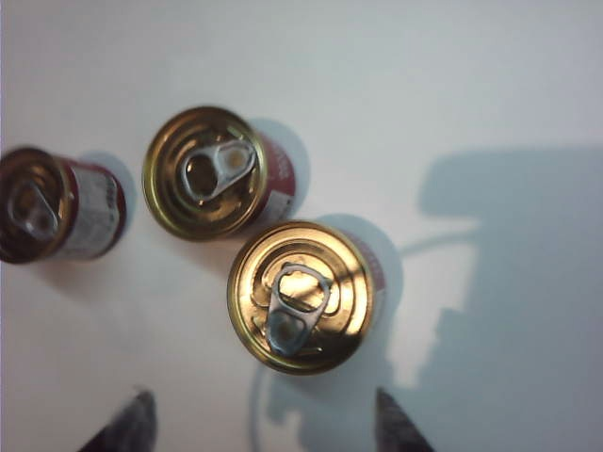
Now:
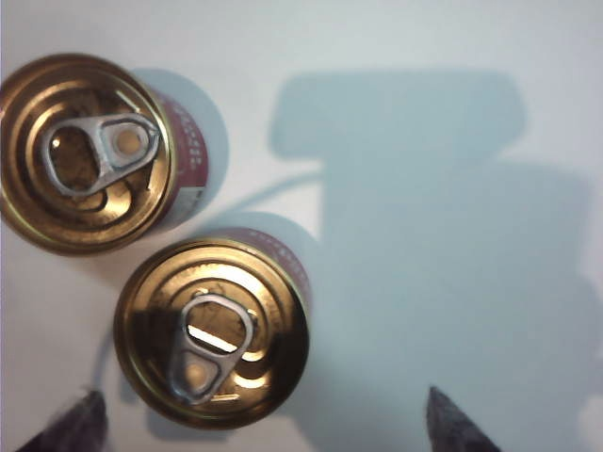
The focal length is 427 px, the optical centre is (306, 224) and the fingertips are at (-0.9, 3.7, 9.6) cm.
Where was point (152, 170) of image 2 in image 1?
[251, 178]
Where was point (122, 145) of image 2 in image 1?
[231, 162]
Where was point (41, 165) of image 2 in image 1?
[181, 181]
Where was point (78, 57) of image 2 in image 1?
[205, 108]
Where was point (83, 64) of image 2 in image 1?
[207, 112]
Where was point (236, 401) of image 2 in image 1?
[317, 353]
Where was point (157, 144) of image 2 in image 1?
[254, 159]
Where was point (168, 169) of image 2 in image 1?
[261, 176]
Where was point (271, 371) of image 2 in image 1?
[344, 328]
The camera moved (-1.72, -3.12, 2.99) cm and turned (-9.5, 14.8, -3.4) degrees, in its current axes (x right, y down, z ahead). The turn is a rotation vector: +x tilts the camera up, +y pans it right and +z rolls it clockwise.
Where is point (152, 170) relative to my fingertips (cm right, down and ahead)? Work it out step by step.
Match in image 1: (251, 178)
Lens distortion: small
Corrected for the turn = (251, 178) rotated by (9.5, -14.8, 3.4) degrees = (133, 91)
Parallax in y = 91 - 170 = -79 px
Pixels from centre = 91 - 224 = -133 px
Depth = (focal length * move down - pixels from centre * move ahead) / parallax = (427 * (-3.12) - (-133) * 2.99) / (-79) = (-1332.24 - (-397.67)) / (-79) = -934.57 / (-79) = 11.8 cm
Right of the camera = (x - centre x) * depth / focal length = (152 - 306) * 11.8 / 427 = -4.3 cm
Down from the camera = (y - centre y) * depth / focal length = (170 - 224) * 11.8 / 427 = -1.5 cm
From the fingertips = (right, down, depth) - fingertips = (-4.3, -1.5, 11.8) - (-0.9, 3.7, 9.6) = (-3.4, -5.2, 2.2) cm
Is that point where the fingertips would close? no
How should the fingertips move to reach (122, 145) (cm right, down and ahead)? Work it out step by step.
Match in image 1: (231, 162)
Lens distortion: small
Corrected for the turn = (231, 162) rotated by (9.5, -14.8, 3.4) degrees = (110, 70)
Parallax in y = 70 - 145 = -75 px
Pixels from centre = 70 - 224 = -154 px
Depth = (focal length * move down - pixels from centre * move ahead) / parallax = (427 * (-3.12) - (-154) * 2.99) / (-75) = (-1332.24 - (-460.46)) / (-75) = -871.78 / (-75) = 11.6 cm
Right of the camera = (x - centre x) * depth / focal length = (122 - 306) * 11.6 / 427 = -5.0 cm
Down from the camera = (y - centre y) * depth / focal length = (145 - 224) * 11.6 / 427 = -2.1 cm
From the fingertips = (right, down, depth) - fingertips = (-5.0, -2.1, 11.6) - (-0.9, 3.7, 9.6) = (-4.1, -5.8, 2.0) cm
Is that point where the fingertips would close? no
